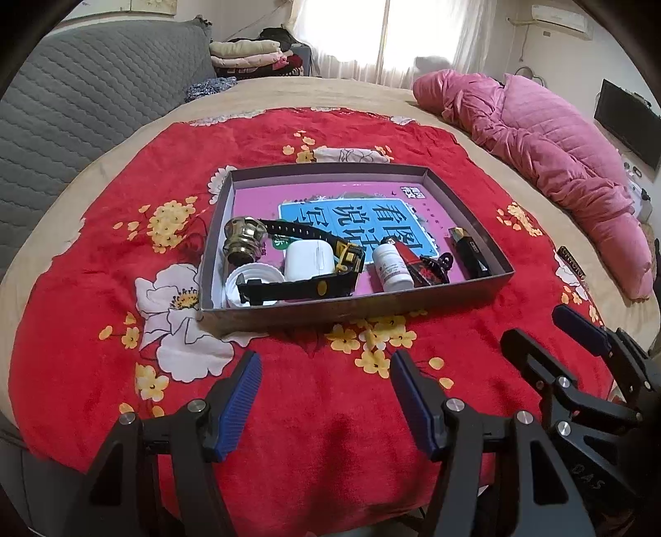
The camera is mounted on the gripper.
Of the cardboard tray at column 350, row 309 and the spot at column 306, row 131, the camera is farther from the spot at column 306, row 131.
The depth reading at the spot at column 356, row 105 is 74.1 centimetres.
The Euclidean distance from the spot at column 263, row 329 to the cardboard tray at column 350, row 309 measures 7.2 centimetres.
